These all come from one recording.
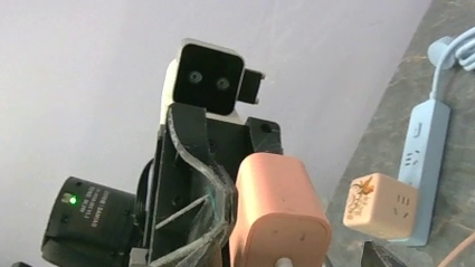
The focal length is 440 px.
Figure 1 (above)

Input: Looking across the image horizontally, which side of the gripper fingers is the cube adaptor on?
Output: right
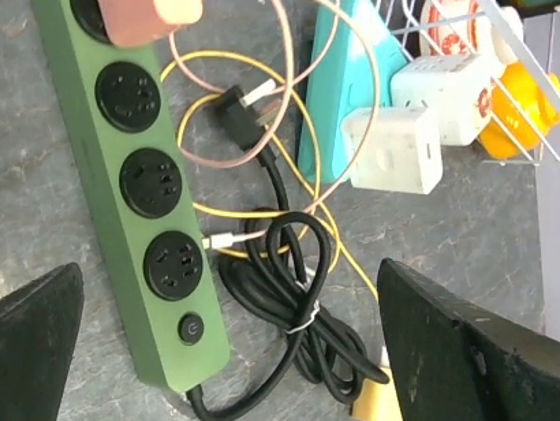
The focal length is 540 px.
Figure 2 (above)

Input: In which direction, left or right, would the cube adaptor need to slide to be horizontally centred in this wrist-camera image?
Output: right
